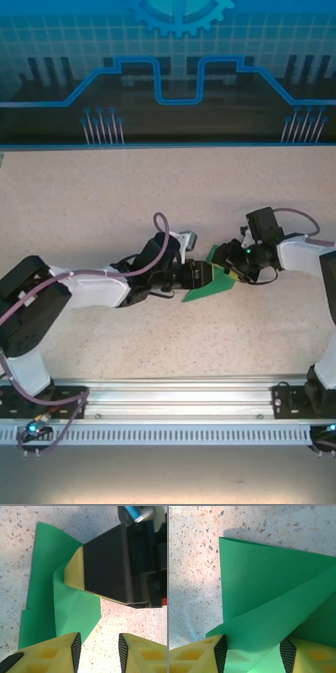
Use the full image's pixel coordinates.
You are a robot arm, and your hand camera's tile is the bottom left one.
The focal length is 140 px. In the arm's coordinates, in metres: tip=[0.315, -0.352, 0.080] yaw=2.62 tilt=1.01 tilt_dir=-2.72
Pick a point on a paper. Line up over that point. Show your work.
Paper: at (44, 575)
Where the gripper would land: (57, 634)
Error right in the image ~ -0.020 m
Error up in the image ~ 0.060 m
Image right, in the arm's axes = (cos(yaw), sin(yaw)) = (cos(2.62), sin(2.62)) = (-0.867, 0.498)
Image up, in the arm's axes = (-sin(yaw), cos(yaw)) = (-0.498, -0.867)
Move = error right * image right + error up * image up = -0.020 * (-0.867, 0.498) + 0.060 * (-0.498, -0.867) = (-0.013, -0.062) m
Target = tip + move = (0.315, -0.352) + (-0.013, -0.062) = (0.302, -0.414) m
Length of the move = sqrt((-0.013)**2 + (-0.062)**2) = 0.063 m
Lined up to begin with (within 0.02 m)? 0.063 >= 0.02, so no
